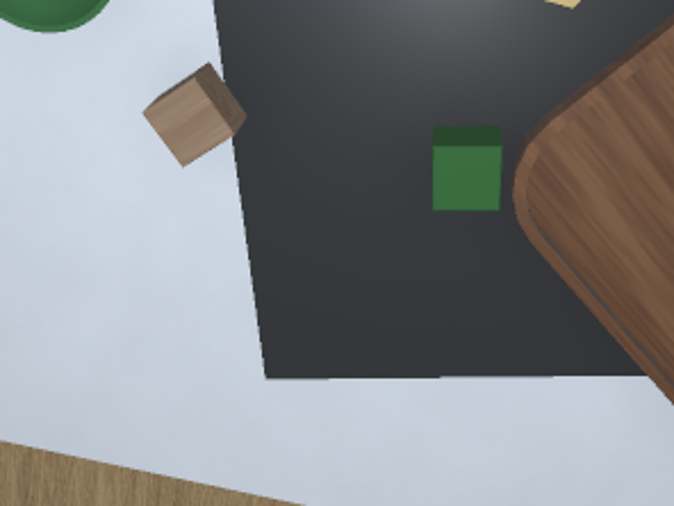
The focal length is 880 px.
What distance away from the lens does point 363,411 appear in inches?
20.18

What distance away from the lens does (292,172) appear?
454 mm

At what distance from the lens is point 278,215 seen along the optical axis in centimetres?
46.5

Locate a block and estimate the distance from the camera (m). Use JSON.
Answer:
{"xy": [467, 167], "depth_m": 0.410}

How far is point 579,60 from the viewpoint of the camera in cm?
41.5

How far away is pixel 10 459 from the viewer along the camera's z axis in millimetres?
1366
